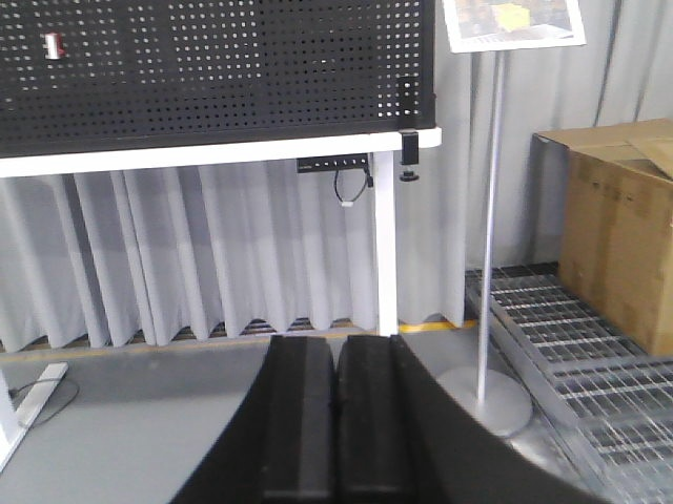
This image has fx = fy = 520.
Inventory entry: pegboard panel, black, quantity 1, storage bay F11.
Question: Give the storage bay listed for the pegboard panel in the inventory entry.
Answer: The pegboard panel is listed in storage bay F11.

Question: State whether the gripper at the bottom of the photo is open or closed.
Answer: The gripper appears closed, with its dark fingers together.

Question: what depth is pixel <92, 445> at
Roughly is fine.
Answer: 1.4 m

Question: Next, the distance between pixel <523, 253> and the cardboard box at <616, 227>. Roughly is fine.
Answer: 0.6 m

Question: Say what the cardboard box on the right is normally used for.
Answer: Storing or shipping items.

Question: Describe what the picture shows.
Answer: A dark gripper points toward a white-edged workbench with a black perforated panel, in front of pale curtains, with a sign on a metal stand and a cardboard box to the right.

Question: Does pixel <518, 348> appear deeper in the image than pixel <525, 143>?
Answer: no

